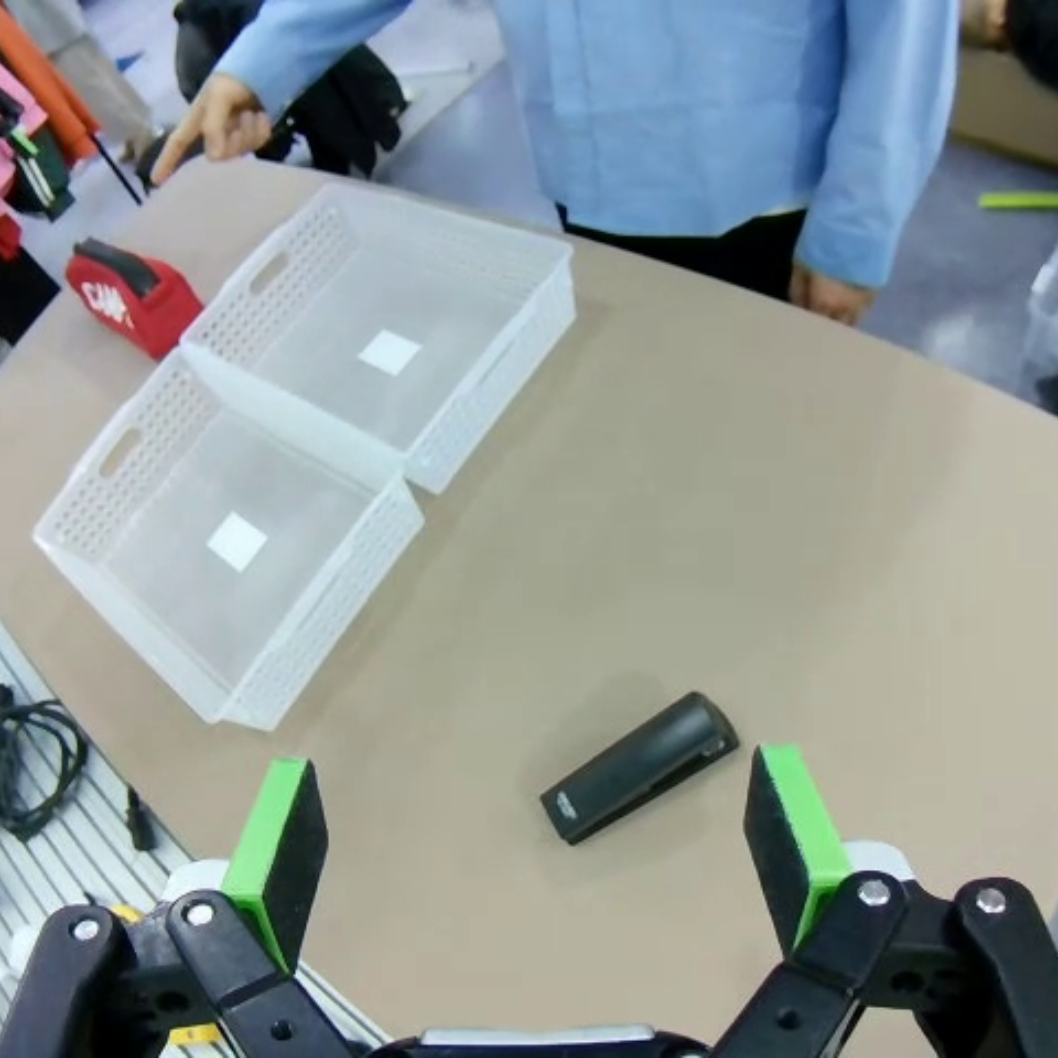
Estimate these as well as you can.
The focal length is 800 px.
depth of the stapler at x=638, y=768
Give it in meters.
0.425 metres

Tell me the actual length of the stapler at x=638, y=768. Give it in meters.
0.116 metres

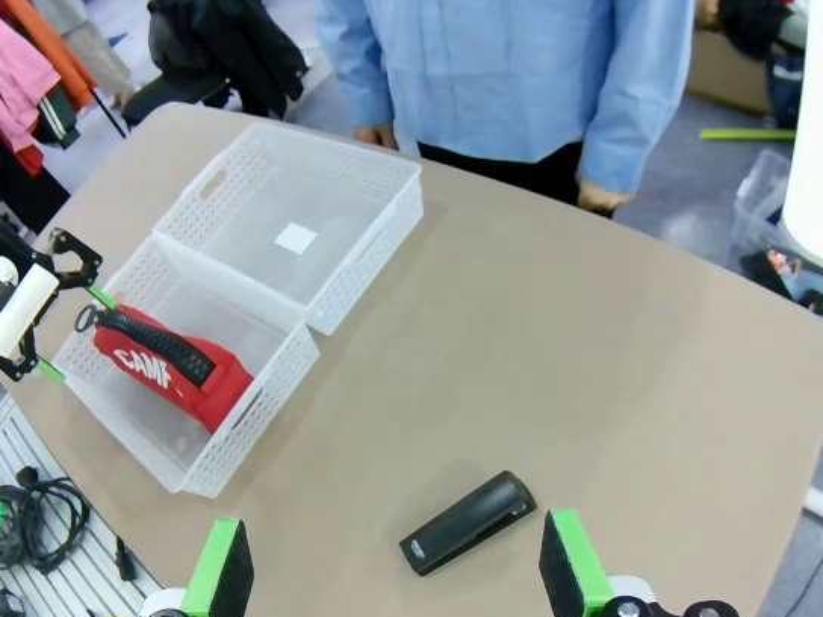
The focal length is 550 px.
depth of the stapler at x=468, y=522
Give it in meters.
0.425 metres

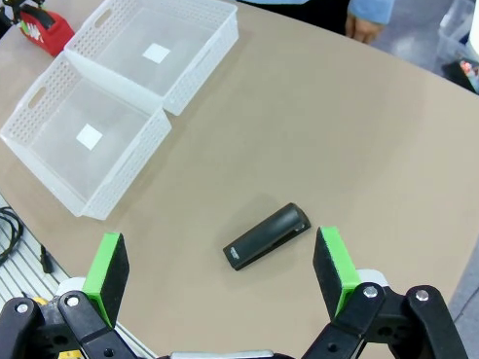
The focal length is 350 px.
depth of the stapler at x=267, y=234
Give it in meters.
0.425 metres

